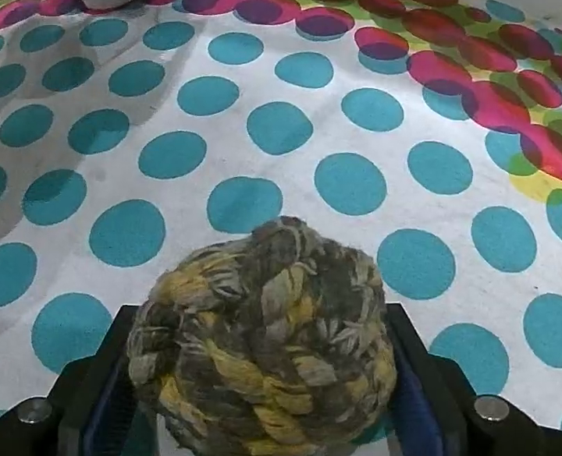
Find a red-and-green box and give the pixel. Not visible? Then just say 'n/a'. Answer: n/a
